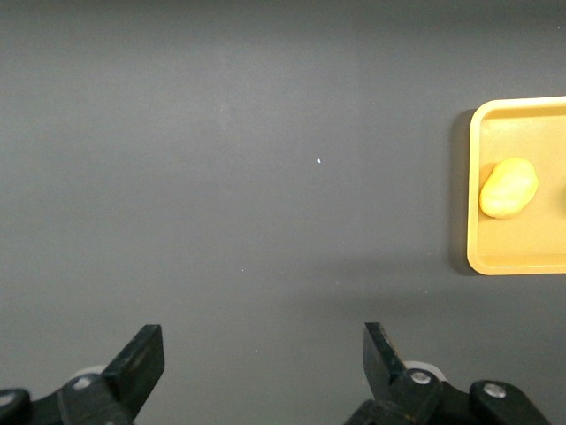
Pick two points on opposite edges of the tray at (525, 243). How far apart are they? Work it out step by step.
Actual span ~ 26.3 cm
Edges: (516, 99), (516, 274)
Span in pixels = 274 - 99 = 175 px
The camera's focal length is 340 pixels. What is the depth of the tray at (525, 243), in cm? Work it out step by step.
Depth = focal length * actual span / span in pixels = 340 * 26.3 / 175 = 51.1 cm
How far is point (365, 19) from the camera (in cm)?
51.6
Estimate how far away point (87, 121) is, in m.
0.558
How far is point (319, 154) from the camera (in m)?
0.546
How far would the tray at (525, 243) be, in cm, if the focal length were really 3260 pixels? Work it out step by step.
Depth = focal length * actual span / span in pixels = 3260 * 26.3 / 175 = 489.9 cm
